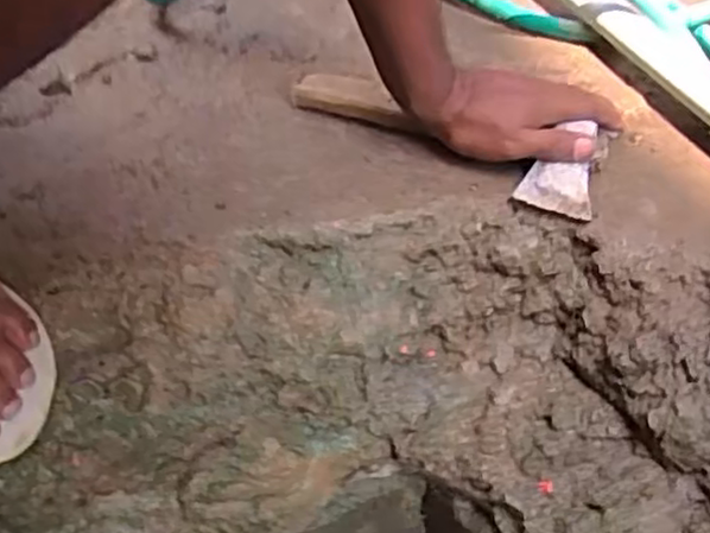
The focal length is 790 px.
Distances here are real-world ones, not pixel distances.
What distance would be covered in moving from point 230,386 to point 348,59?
0.37 m

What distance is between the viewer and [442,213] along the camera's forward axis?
0.59 metres

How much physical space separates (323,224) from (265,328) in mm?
86

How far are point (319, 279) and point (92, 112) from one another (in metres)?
0.28

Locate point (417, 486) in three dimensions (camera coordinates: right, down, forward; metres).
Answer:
(0.047, 0.164, 0.576)

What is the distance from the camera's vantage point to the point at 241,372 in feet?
1.80

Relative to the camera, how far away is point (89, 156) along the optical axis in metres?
0.67

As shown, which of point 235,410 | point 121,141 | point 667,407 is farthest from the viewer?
point 121,141

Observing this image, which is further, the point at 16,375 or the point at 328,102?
the point at 328,102

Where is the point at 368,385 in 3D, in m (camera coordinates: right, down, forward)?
(0.010, 0.084, 0.552)

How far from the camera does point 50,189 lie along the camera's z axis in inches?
24.88

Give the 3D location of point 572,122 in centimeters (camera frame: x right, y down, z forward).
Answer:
(17.3, -11.2, 62.5)

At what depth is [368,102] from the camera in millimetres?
673

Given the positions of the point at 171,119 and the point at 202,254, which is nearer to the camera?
the point at 202,254

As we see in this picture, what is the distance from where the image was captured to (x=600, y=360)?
1.762 feet

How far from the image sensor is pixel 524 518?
0.49m

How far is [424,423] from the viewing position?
21.46 inches

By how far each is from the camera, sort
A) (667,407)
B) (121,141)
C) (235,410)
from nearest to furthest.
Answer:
(667,407) → (235,410) → (121,141)

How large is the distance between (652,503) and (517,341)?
160 millimetres

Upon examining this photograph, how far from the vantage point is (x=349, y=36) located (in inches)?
31.95

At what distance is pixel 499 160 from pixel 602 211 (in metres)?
0.09

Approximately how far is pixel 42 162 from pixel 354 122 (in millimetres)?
241

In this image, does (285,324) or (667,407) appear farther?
(285,324)
